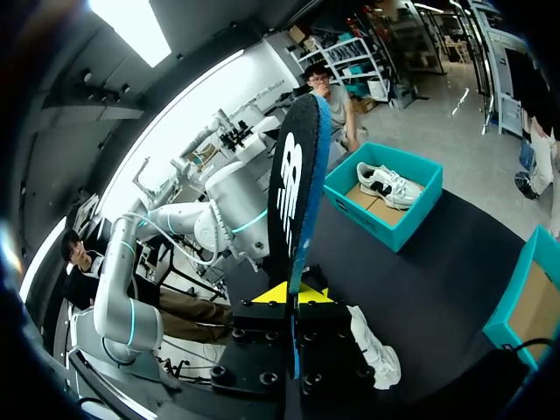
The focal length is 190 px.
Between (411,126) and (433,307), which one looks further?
(411,126)

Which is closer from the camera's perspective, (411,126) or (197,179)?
(411,126)

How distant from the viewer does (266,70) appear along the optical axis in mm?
3553

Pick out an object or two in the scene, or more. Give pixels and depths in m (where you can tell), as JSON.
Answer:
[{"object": "shoe", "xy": [371, 351], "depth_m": 0.312}, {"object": "insole", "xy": [292, 200]}]

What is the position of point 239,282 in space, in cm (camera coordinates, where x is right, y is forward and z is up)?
(-26.3, 82.1, -32.3)

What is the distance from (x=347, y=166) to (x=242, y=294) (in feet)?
2.38

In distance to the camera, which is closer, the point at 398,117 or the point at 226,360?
the point at 226,360

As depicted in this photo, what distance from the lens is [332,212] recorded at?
0.78 meters

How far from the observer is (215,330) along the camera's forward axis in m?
1.26

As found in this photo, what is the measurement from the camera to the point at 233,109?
3.73 metres

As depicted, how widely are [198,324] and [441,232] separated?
5.426 feet

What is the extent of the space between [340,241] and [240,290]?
51.1 cm

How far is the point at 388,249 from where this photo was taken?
53.6 cm

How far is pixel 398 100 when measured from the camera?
2266mm

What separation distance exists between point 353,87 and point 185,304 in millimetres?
4290

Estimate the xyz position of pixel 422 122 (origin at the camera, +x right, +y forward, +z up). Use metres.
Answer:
(1.868, 1.935, 1.360)

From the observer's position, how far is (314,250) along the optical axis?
0.71 metres

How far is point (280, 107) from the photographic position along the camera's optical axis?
3.68 meters
